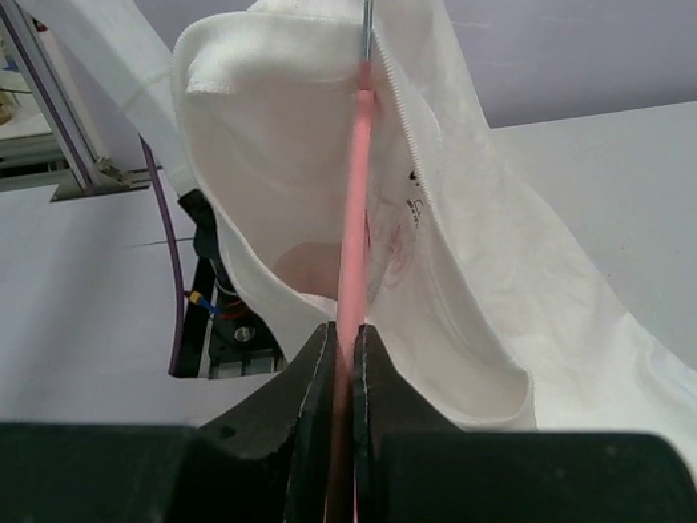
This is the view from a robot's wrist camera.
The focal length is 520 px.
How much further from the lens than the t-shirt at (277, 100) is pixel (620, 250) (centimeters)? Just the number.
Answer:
35.3
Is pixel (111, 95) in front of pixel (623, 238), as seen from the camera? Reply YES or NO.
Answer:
YES
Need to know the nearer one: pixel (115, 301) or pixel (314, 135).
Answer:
pixel (314, 135)
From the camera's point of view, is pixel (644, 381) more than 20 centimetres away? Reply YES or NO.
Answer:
YES
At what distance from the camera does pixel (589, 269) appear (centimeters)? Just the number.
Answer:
49.5
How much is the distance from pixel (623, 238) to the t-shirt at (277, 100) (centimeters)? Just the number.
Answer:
48.7
